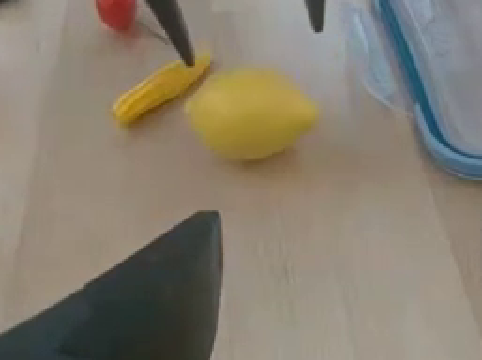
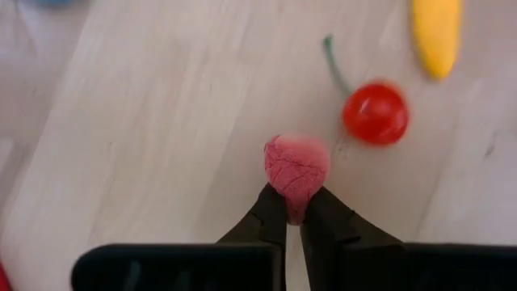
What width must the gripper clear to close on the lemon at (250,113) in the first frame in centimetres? That'd be about 4.8 centimetres.
